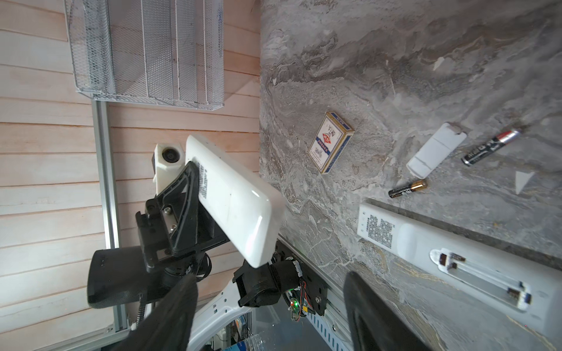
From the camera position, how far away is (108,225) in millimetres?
529

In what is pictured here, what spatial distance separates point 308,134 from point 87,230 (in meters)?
0.636

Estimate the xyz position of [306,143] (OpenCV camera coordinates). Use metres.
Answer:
(0.082, -0.060, 0.433)

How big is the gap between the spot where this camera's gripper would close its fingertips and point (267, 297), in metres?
0.348

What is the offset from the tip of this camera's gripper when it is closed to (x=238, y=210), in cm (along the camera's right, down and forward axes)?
(-1.9, -2.6, 3.9)

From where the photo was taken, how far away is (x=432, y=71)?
0.221 metres

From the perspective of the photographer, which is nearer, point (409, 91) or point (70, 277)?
point (409, 91)

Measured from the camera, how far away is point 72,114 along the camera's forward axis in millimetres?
495

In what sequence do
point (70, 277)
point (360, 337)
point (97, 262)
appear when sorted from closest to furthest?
1. point (360, 337)
2. point (97, 262)
3. point (70, 277)

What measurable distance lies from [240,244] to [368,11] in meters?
0.348

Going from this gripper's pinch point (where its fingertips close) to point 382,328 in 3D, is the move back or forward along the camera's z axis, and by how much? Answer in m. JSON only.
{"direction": "back", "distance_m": 0.028}

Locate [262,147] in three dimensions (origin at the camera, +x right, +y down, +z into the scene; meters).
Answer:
(-0.021, -0.077, 0.635)

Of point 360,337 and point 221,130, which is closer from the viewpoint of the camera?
point 360,337

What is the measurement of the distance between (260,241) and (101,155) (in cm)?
57.9

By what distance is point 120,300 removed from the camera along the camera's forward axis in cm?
23.7

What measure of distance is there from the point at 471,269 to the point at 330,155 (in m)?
0.211

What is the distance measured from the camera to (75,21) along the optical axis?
37.6 cm

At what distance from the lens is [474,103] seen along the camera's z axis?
7.57 inches

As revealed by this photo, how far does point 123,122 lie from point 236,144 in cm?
32.7

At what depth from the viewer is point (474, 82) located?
19.2 centimetres

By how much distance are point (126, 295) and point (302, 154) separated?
369 mm

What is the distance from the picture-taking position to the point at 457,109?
0.668 ft

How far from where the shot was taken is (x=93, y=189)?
0.533 meters

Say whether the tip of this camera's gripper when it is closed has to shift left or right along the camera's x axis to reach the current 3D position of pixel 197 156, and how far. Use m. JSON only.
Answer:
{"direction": "left", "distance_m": 0.062}

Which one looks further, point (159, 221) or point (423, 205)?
point (423, 205)

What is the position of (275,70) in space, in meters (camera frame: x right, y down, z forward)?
(0.018, -0.260, 0.535)

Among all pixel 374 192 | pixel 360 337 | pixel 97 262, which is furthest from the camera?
pixel 374 192
